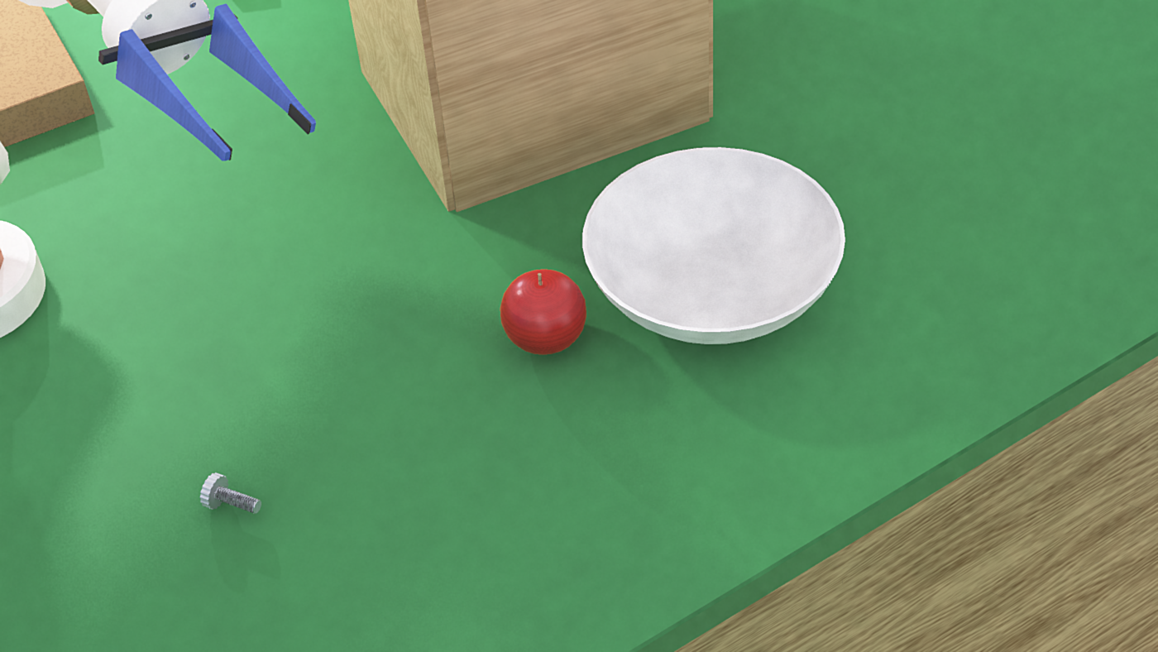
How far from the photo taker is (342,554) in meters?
1.201

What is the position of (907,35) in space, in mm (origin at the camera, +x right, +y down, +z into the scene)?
(277, -245, 1532)

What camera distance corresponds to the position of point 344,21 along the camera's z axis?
1588 millimetres

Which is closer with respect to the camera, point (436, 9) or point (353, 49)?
point (436, 9)

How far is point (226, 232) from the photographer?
141.5 centimetres

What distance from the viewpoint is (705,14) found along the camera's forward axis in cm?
139.1

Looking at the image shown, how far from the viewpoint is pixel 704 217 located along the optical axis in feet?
4.525

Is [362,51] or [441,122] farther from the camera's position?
[362,51]

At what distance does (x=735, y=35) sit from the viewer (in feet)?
5.069

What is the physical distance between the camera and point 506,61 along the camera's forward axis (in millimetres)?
1336

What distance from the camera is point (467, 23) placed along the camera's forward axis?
1296 mm

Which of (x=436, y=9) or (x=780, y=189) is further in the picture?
(x=780, y=189)

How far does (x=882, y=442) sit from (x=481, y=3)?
417 mm

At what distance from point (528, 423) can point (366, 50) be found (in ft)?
1.284

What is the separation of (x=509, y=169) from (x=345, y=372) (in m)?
0.217

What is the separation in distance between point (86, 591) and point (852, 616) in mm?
923

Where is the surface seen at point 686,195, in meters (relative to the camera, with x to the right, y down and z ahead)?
(0.082, -0.099, 1.379)

